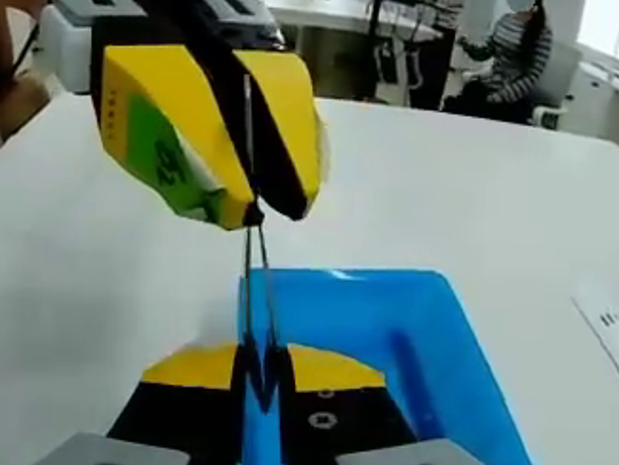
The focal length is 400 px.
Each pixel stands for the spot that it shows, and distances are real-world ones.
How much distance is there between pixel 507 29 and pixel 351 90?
1.248 metres

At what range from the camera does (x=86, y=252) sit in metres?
0.268

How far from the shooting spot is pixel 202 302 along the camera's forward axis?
25.7 centimetres

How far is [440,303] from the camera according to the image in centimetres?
22.8

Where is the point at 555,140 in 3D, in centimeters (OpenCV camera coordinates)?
(50.1, -16.2, 68.7)

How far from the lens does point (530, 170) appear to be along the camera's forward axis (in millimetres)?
530

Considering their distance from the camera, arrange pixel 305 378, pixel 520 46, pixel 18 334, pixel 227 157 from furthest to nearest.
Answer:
pixel 520 46 > pixel 18 334 > pixel 305 378 > pixel 227 157

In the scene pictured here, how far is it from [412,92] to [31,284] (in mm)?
2270

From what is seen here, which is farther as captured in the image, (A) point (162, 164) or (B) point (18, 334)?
(B) point (18, 334)

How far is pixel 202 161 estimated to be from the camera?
6.9 cm

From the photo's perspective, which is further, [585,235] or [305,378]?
[585,235]

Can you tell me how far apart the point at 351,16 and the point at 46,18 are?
6.773 feet

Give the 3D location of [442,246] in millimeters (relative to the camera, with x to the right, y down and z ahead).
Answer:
(121, 16, 351)

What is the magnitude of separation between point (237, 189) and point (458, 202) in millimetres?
393

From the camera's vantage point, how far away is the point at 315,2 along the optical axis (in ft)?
7.447

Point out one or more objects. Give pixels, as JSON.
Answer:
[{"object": "tweezers", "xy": [256, 252]}]

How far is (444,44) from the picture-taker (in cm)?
193.5

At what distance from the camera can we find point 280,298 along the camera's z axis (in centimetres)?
22.2
